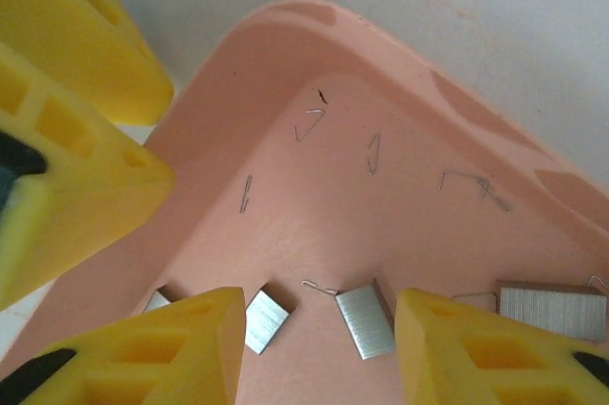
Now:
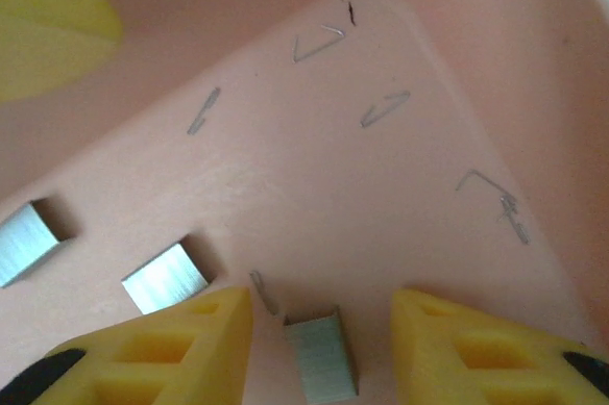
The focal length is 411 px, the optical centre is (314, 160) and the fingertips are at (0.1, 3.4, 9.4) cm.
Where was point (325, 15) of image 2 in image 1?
[305, 103]
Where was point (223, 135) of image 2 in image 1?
[265, 206]
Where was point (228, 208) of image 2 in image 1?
[286, 255]
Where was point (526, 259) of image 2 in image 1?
[514, 222]
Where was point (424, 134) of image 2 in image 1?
[402, 156]
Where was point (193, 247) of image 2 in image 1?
[272, 290]
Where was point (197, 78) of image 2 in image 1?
[235, 174]
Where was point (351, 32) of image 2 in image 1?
[327, 108]
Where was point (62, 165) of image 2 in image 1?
[169, 263]
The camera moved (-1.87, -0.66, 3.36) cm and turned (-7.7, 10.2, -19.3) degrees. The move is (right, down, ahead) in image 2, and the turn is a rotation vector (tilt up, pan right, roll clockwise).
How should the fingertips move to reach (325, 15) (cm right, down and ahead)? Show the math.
Same point in image 1: (305, 103)
Lens distortion: small
With the camera's turn undone = (305, 103) rotated by (7.7, -10.2, 19.3) degrees = (261, 32)
Parallax in x = 261 - 325 = -64 px
Pixels from centre = 261 - 314 = -53 px
Depth = (focal length * move right - pixels from centre * move ahead) / parallax = (411 * (-1.87) - (-53) * 3.36) / (-64) = (-768.57 - (-178.08)) / (-64) = -590.49 / (-64) = 9.2 cm
Right of the camera = (x - centre x) * depth / focal length = (325 - 314) * 9.2 / 411 = 0.2 cm
Down from the camera = (y - centre y) * depth / focal length = (15 - 160) * 9.2 / 411 = -3.2 cm
From the fingertips = (right, down, depth) - fingertips = (0.2, -3.2, 9.2) - (0.1, 3.4, 9.4) = (0.1, -6.6, -0.2) cm
Between the fingers? no
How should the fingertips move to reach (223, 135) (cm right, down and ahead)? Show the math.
Same point in image 1: (265, 206)
Lens distortion: small
With the camera's turn undone = (265, 206) rotated by (7.7, -10.2, 19.3) degrees = (186, 120)
Parallax in x = 186 - 223 = -37 px
Pixels from centre = 186 - 314 = -128 px
Depth = (focal length * move right - pixels from centre * move ahead) / parallax = (411 * (-1.87) - (-128) * 3.36) / (-37) = (-768.57 - (-430.08)) / (-37) = -338.49 / (-37) = 9.1 cm
Right of the camera = (x - centre x) * depth / focal length = (223 - 314) * 9.1 / 411 = -2.0 cm
Down from the camera = (y - centre y) * depth / focal length = (135 - 160) * 9.1 / 411 = -0.6 cm
From the fingertips = (right, down, depth) - fingertips = (-2.0, -0.6, 9.1) - (0.1, 3.4, 9.4) = (-2.1, -4.0, -0.3) cm
Between the fingers? no
